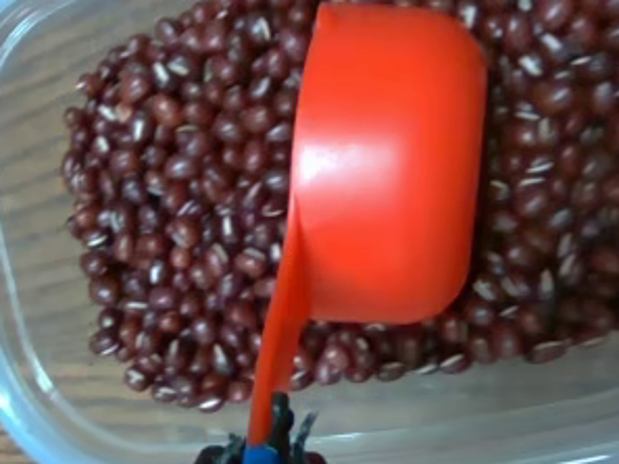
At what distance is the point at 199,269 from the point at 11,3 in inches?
2.70

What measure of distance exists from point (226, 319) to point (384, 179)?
5.7cm

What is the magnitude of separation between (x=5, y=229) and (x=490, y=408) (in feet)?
0.546

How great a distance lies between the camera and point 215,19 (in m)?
0.155

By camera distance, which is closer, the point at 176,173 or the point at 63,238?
the point at 176,173

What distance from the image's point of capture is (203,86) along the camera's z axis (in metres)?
0.158

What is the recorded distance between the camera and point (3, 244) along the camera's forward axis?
0.749ft

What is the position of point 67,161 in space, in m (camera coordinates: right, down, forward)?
(-0.061, -0.018, 0.167)

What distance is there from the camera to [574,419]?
17.9 cm

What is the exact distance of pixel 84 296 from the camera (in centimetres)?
22.0

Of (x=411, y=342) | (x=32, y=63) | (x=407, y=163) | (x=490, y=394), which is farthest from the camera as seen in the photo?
(x=32, y=63)

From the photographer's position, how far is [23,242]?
0.226 meters

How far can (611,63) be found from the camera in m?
0.133

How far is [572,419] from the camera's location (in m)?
0.179

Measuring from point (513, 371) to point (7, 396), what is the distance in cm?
12.6

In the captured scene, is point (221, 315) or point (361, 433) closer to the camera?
point (221, 315)

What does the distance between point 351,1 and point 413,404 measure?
110 mm

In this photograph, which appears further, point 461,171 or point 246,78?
point 246,78

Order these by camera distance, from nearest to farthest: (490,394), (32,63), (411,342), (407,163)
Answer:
1. (407,163)
2. (411,342)
3. (490,394)
4. (32,63)

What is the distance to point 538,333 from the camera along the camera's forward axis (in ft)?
0.456

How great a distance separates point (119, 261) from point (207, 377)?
0.118 ft

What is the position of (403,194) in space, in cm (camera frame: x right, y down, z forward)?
(1.6, -0.6, 11.8)

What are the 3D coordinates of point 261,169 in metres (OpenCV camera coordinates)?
(-0.011, -0.014, 0.151)
